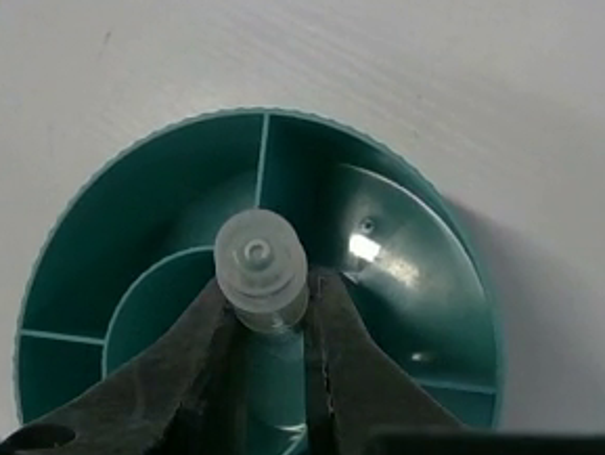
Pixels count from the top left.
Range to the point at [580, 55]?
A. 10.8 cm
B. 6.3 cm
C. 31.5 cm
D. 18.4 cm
C. 31.5 cm
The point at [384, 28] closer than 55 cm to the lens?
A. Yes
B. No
A. Yes
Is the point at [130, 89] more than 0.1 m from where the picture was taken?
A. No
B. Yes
B. Yes
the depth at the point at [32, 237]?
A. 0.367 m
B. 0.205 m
A. 0.367 m
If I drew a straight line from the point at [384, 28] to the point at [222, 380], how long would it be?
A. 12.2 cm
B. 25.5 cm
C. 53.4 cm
B. 25.5 cm
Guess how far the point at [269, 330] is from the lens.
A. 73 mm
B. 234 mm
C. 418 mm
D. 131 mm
D. 131 mm
